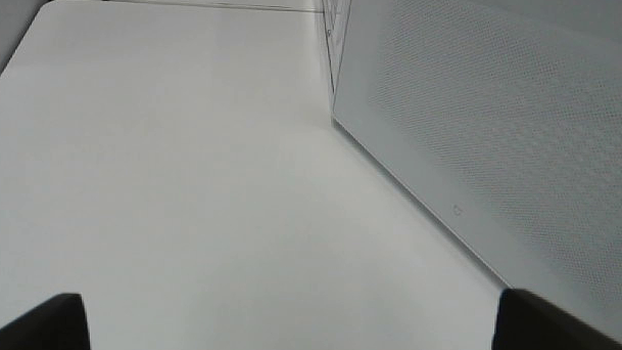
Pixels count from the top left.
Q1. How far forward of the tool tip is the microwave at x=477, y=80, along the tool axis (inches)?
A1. ~10.0 inches

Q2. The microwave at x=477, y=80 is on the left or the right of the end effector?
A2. Right

